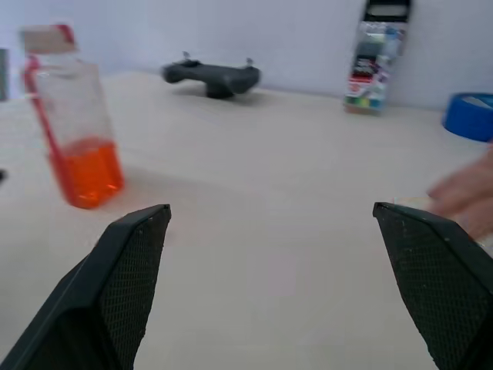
Teleop here, how wide is the cap so I can set the jaws? (in centimeters) Just the number. Answer: 2.0
Tell me how far into the scene the bottle at x=62, y=84 sits, measured from the camera. (in centimeters) Just the number. Answer: 24.4
Which is the closer of the two, the cap or the dark grey game controller at x=225, y=81? Answer: cap
